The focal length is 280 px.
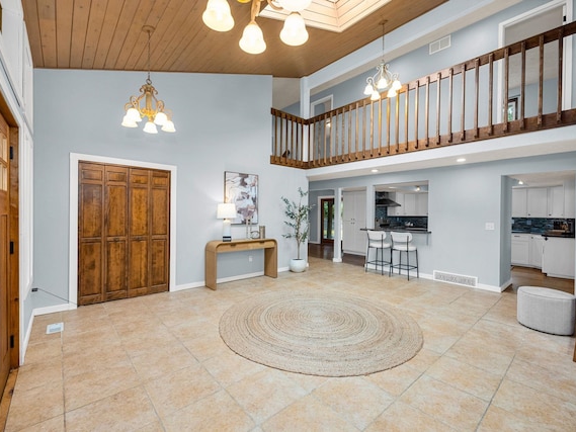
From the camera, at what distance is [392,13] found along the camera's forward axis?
4.60m

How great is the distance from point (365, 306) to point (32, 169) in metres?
4.84

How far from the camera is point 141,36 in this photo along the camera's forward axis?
3.41m

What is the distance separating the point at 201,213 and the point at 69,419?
11.5 feet

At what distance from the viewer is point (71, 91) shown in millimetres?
3855

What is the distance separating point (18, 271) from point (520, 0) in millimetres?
7905

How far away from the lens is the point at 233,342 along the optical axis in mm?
2914

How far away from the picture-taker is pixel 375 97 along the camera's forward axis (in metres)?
4.31

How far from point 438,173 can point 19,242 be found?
251 inches

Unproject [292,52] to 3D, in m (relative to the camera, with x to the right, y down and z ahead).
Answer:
(0.07, -3.03, 5.08)

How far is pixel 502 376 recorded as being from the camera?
2.34 m

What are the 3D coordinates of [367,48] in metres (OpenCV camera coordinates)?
(1.73, -3.64, 5.96)

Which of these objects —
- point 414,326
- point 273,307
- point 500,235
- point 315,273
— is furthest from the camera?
point 315,273

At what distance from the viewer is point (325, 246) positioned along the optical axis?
10.7 metres

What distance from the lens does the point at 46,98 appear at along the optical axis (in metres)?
3.69

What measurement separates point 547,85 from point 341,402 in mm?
8003

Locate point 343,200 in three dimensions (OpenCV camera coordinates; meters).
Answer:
(1.98, -0.54, 9.82)

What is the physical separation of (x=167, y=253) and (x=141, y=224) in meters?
0.66

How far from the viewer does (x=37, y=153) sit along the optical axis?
3649 mm

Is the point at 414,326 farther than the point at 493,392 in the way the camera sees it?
Yes

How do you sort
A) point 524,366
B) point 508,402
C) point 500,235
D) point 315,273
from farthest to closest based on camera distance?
point 315,273
point 500,235
point 524,366
point 508,402

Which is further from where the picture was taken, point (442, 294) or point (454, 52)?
point (454, 52)

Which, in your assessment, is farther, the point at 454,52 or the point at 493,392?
the point at 454,52
